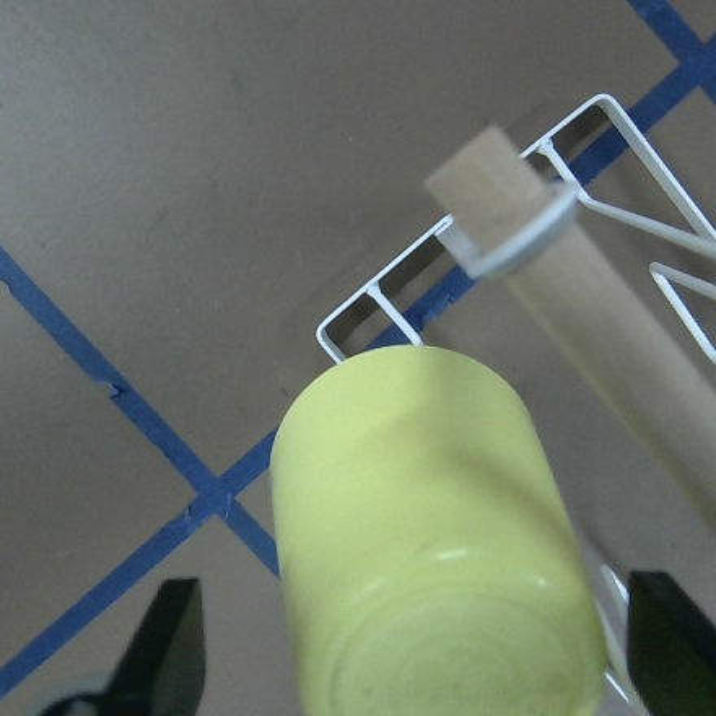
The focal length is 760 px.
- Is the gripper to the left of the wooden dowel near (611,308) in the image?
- yes
